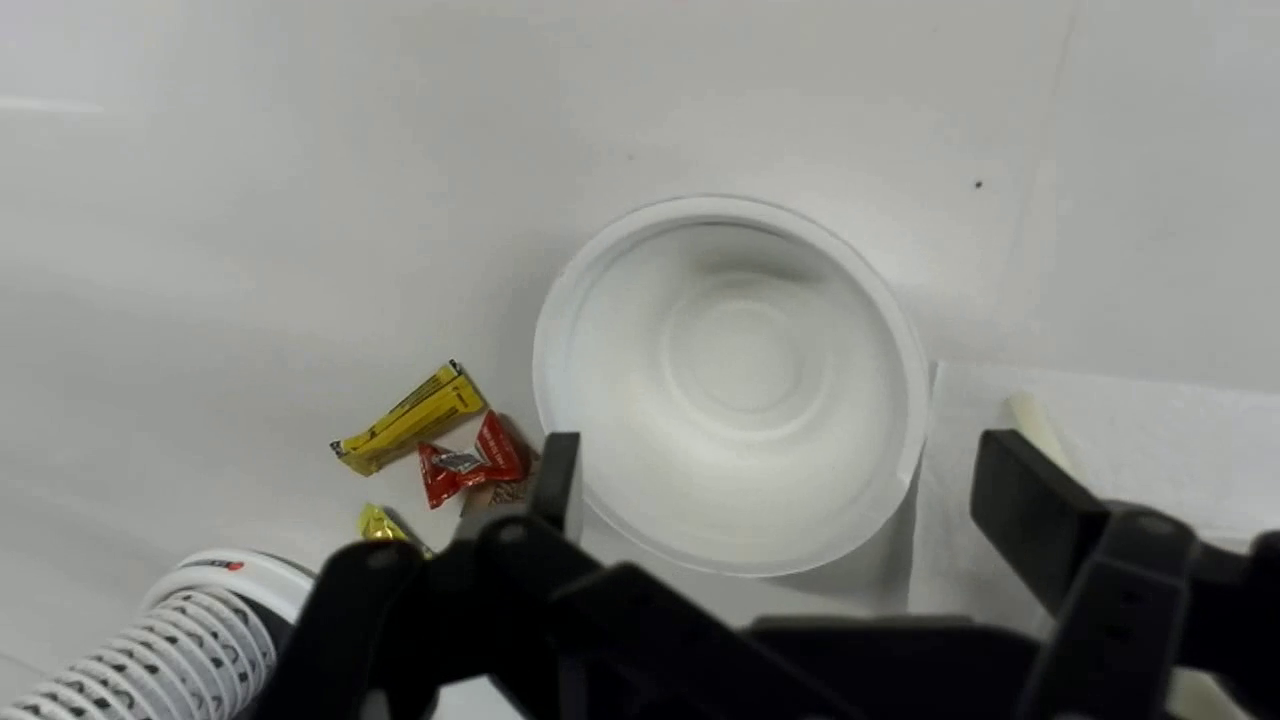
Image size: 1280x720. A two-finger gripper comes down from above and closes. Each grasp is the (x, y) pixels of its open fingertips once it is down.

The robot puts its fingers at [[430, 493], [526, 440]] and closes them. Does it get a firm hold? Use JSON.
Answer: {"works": true}

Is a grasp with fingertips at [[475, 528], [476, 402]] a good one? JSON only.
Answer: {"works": false, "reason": "slips"}

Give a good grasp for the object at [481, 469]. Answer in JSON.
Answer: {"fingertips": [[417, 474], [530, 439]]}

